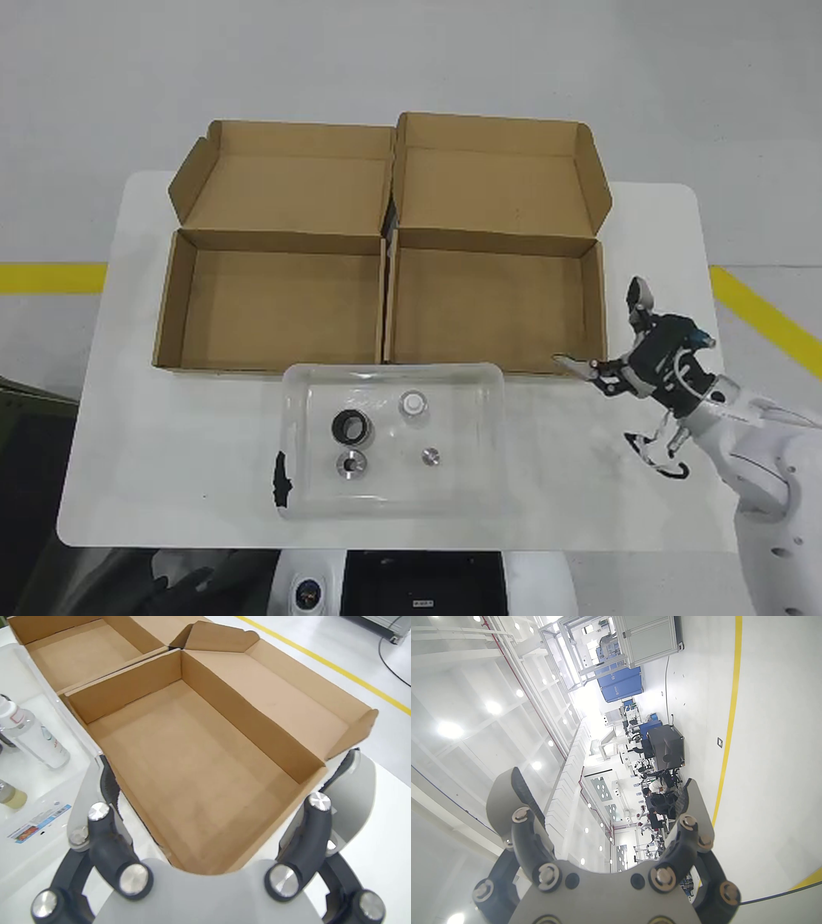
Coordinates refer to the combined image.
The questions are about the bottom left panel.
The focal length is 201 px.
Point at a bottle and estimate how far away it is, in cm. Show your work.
Position in the image: (24, 731)
Opposite edges: (10, 740), (35, 716)
Apparent size = √((35 - 10)² + (740 - 716)²) = 35 px
Real size ≈ 4.0 cm
Distance = focal length × real size / apparent size = 201 × 4.0 / 35 = 23.0 cm
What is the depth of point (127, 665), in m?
0.34
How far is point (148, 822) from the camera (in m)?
0.26
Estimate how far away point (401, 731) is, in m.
1.30
